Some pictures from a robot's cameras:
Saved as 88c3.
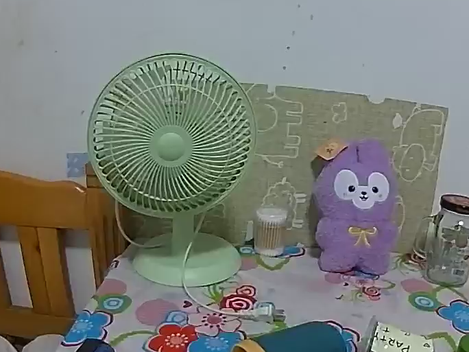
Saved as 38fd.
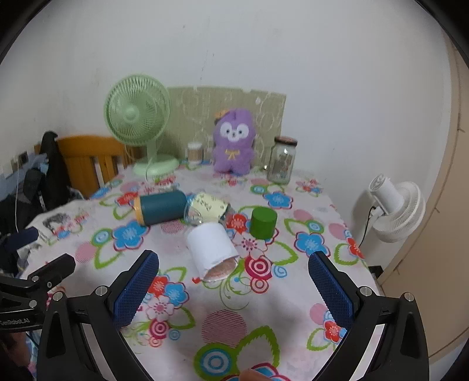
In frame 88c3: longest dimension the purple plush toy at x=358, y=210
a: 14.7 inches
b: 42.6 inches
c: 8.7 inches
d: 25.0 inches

c

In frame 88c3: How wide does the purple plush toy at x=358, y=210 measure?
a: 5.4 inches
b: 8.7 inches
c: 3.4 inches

a

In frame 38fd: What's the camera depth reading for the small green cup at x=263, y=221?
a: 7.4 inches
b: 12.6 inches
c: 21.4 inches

b

